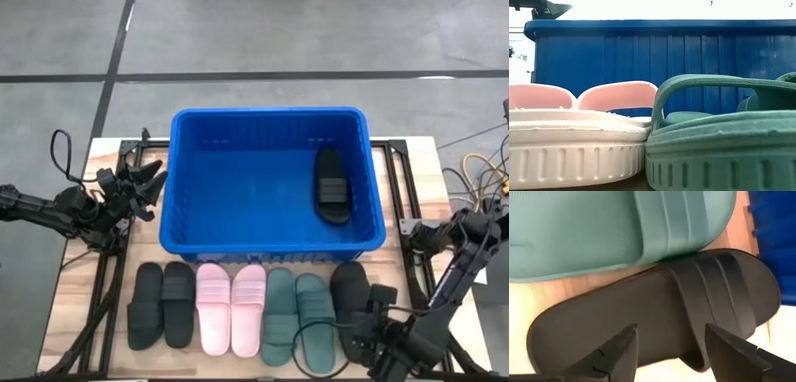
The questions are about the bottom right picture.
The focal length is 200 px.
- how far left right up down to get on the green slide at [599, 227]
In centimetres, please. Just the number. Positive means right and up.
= -6.8, 5.4
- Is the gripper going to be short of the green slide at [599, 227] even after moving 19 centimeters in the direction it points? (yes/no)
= No.
